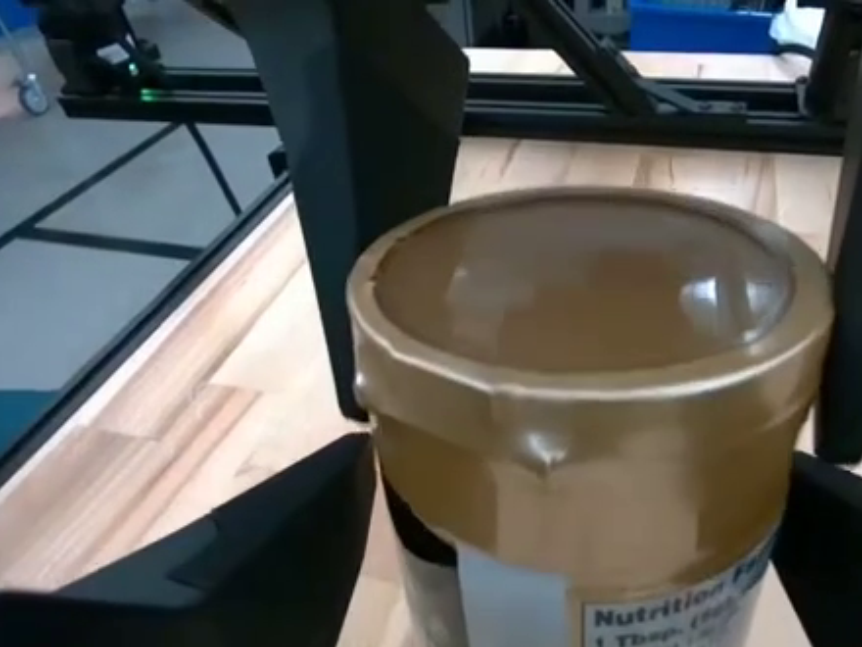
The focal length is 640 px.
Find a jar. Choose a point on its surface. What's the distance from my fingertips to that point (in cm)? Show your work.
Where the fingertips would meet: at (569, 464), depth ≈ 10.9 cm
Jar: at (594, 393), depth ≈ 5.7 cm
Ahead = object depth − fingertip depth = 5.7 − 10.9 = -5.2 cm
Right of the fingertips ≈ -0.3 cm
Down from the fingertips ≈ -1.5 cm
Distance = √(ahead² + right² + down²) = √((-5.2)² + (-0.3)² + (-1.5)²) = 5.4 cm
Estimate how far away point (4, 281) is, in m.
1.973
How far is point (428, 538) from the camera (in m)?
0.077
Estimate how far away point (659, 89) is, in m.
0.441
